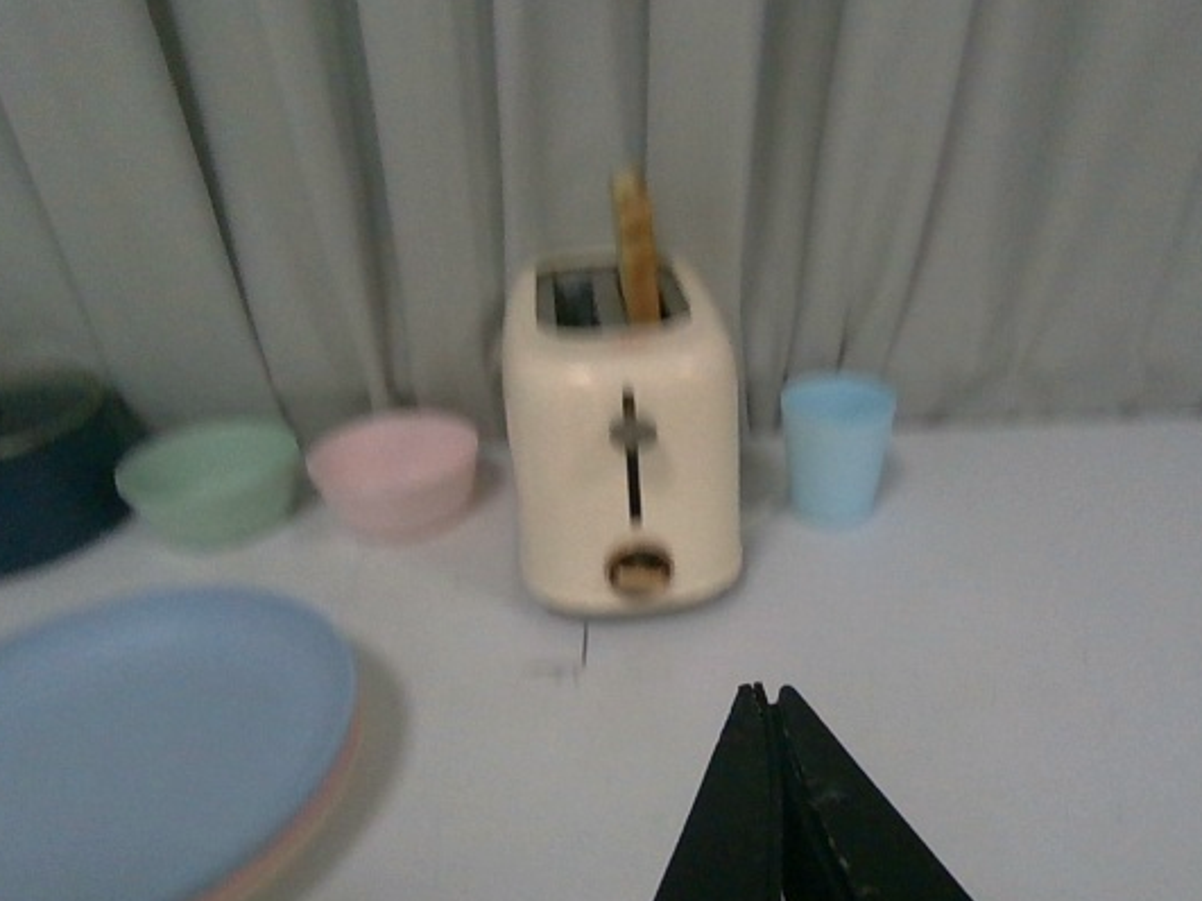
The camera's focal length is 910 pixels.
Give me the width of the toaster at pixel (619, 408), please. (in centimetres) Just the number. 12.3
Depth estimate for the blue plate at pixel (125, 750), please. (in centimetres) Just the number. 44.4
Find the distance between the toaster at pixel (619, 408) and the camera. (in centimetres) Just the number. 45.2
